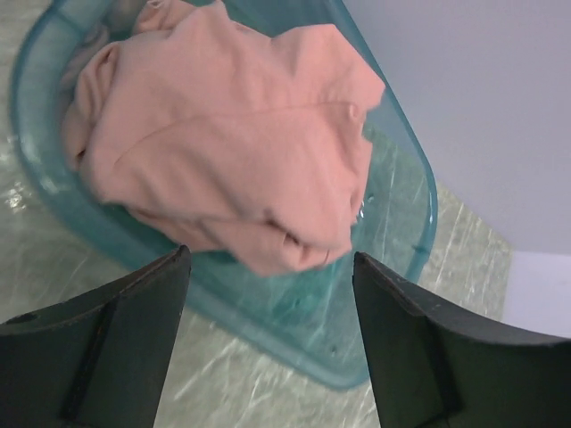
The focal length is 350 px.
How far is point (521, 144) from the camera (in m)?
0.42
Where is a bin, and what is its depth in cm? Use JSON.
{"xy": [405, 196], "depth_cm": 50.6}
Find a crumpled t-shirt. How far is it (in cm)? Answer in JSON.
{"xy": [223, 134], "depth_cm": 22.8}
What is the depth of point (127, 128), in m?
0.20
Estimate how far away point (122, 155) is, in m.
0.21
